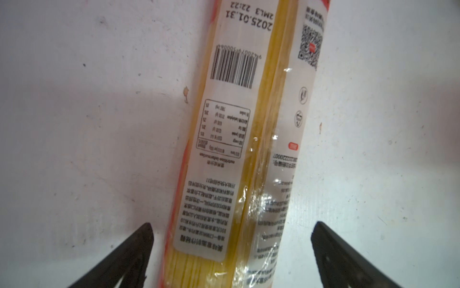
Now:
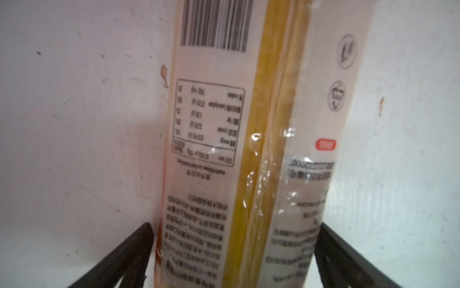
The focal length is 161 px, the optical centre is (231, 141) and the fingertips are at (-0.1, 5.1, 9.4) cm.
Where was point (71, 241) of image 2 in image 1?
[80, 230]
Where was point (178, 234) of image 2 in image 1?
[195, 210]
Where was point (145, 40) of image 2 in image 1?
[174, 68]
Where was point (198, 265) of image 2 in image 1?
[210, 232]
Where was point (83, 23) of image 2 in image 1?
[128, 49]
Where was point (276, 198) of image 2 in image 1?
[266, 179]
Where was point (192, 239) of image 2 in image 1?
[206, 212]
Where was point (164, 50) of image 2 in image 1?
[188, 77]
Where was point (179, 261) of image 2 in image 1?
[196, 230]
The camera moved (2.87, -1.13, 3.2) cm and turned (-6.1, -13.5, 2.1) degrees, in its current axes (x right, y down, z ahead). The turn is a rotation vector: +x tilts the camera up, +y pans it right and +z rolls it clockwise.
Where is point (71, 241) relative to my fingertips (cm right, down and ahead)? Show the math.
Same point in image 1: (80, 230)
Lens distortion: small
With the camera's turn undone = (80, 230) rotated by (6.1, 13.5, -2.1) degrees = (146, 201)
Shift in x = 146 - 71 = 75 px
Pixels from centre = 146 - 231 = -85 px
Depth = (focal length * move right - pixels from centre * move ahead) / shift = (161 * 2.87 - (-85) * 3.2) / 75 = (462.07 - (-272)) / 75 = 734.07 / 75 = 9.8 cm
Right of the camera: about -9.8 cm
Down from the camera: about 5.7 cm
Offset = (right, down, depth) - fingertips = (-9.8, 5.7, 9.8) - (-0.1, 5.1, 9.4) = (-9.7, 0.6, 0.4) cm
Would closing now pinch that exact spot? no
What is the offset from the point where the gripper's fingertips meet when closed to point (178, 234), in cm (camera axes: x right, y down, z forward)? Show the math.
Same point in image 1: (195, 210)
Lens distortion: small
With the camera's turn undone = (195, 210) rotated by (6.1, 13.5, -2.1) degrees = (236, 190)
Shift in x = 236 - 178 = 58 px
Pixels from centre = 236 - 231 = 5 px
Depth = (focal length * move right - pixels from centre * move ahead) / shift = (161 * 2.87 - 5 * 3.2) / 58 = (462.07 - 16) / 58 = 446.07 / 58 = 7.7 cm
Right of the camera: about -2.5 cm
Down from the camera: about 4.2 cm
Offset = (right, down, depth) - fingertips = (-2.5, 4.2, 7.7) - (-0.1, 5.1, 9.4) = (-2.4, -0.9, -1.7) cm
Would closing now pinch that exact spot? maybe
